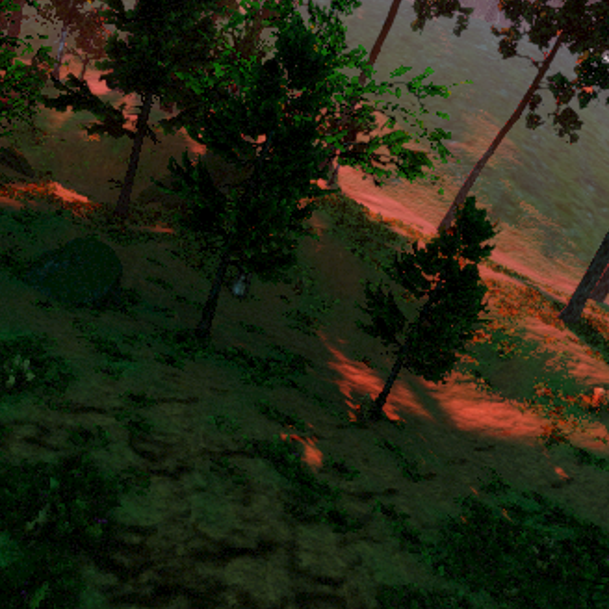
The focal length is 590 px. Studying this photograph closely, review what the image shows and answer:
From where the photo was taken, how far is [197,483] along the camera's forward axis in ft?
33.5

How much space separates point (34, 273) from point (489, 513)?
13.4 meters

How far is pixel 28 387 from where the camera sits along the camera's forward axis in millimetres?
10973

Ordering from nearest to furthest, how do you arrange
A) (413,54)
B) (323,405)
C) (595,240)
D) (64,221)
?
(323,405)
(64,221)
(595,240)
(413,54)

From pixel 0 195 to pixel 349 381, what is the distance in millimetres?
15626

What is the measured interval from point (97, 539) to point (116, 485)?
1560 millimetres

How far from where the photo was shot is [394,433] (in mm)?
16175

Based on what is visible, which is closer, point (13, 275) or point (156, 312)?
point (13, 275)

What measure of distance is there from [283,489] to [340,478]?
1754mm

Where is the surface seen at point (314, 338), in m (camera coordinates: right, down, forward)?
(0.24, 1.32, 22.05)

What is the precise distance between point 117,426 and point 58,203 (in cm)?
1771

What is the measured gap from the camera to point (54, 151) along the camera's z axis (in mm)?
33451

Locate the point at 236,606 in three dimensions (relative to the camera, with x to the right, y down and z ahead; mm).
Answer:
(-953, 4094, 7829)

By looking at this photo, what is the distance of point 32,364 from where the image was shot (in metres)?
11.9

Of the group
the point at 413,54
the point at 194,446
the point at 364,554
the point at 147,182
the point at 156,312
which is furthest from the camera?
the point at 413,54

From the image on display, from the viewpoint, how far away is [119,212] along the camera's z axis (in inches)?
1085

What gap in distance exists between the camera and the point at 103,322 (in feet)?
51.6

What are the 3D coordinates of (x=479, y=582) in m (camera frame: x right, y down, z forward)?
(3.07, 5.01, 10.88)

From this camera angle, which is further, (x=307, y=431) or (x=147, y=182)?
(x=147, y=182)

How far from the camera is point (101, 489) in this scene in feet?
29.4

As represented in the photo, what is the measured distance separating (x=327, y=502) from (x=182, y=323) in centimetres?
847

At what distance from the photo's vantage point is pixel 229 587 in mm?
8109

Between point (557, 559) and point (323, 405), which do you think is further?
point (323, 405)
